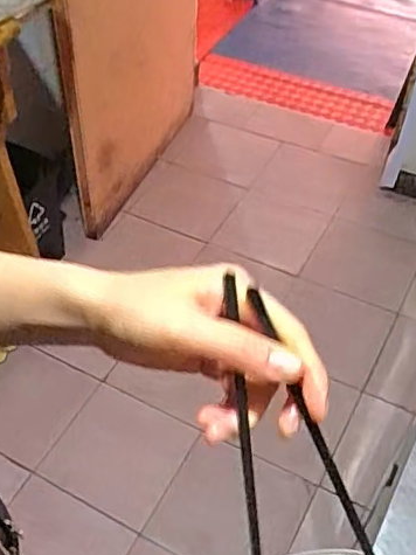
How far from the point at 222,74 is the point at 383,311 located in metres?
1.337

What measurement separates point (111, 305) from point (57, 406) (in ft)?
4.486

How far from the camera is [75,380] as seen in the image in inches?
68.29

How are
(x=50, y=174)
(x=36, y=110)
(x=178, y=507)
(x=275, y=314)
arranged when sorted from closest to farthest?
(x=275, y=314)
(x=178, y=507)
(x=50, y=174)
(x=36, y=110)

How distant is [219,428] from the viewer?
35.0 centimetres

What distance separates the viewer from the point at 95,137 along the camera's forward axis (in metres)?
1.929

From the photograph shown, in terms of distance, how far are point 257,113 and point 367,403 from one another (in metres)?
1.225

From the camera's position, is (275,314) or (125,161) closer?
(275,314)

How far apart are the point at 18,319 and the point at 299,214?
6.196 ft

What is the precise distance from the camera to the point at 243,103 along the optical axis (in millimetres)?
2720

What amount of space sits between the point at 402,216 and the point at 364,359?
499mm

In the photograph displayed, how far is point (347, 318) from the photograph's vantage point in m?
2.077

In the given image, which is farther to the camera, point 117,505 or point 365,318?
point 365,318

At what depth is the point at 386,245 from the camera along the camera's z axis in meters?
2.165

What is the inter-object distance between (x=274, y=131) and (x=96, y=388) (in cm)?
125.0

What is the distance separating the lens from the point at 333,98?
2.753 m

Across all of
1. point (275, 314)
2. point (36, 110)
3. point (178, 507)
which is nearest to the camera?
point (275, 314)

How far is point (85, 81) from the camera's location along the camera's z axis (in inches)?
72.00

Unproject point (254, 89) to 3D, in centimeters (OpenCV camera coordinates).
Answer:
(18.2, -76.7, 275.9)

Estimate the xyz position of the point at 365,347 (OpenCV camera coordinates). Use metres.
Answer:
(0.480, 0.219, 2.061)

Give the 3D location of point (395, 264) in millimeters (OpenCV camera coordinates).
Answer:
(582, -37, 2120)

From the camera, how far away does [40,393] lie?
65.53 inches

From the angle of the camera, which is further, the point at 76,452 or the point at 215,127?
the point at 215,127
